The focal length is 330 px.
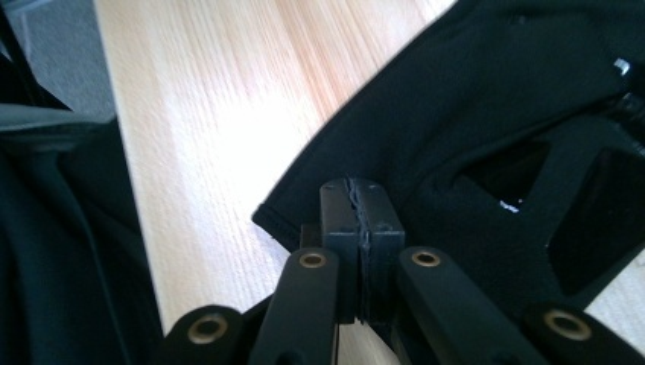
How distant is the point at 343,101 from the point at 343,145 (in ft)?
0.120

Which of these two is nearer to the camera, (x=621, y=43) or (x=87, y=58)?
(x=621, y=43)

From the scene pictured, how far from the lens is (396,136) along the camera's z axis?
0.099m

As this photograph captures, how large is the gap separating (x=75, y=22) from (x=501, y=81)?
1.310m

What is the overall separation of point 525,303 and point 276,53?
12.6 cm

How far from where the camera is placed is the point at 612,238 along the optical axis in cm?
8.4

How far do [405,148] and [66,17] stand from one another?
4.402ft

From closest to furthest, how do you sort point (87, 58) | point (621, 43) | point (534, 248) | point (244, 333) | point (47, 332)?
point (244, 333) → point (534, 248) → point (621, 43) → point (47, 332) → point (87, 58)

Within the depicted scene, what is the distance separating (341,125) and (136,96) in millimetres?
97

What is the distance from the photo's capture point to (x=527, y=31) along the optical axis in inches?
4.55

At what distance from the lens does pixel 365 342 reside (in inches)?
4.36

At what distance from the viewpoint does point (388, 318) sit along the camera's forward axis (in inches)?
3.06

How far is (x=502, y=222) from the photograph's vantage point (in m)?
0.088

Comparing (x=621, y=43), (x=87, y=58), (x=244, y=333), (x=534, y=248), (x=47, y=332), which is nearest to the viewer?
(x=244, y=333)

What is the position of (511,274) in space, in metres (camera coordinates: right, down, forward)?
(0.050, 0.024, 0.086)

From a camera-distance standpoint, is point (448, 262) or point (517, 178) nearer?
point (448, 262)

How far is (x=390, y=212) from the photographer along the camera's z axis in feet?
0.263

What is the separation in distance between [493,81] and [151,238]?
140 mm

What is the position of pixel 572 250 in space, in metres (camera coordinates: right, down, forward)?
(0.065, 0.018, 0.085)

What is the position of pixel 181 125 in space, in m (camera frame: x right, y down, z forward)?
(-0.059, -0.024, 0.140)

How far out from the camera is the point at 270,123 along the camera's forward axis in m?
0.134

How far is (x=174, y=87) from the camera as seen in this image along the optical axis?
0.144 m

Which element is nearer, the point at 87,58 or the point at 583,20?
the point at 583,20
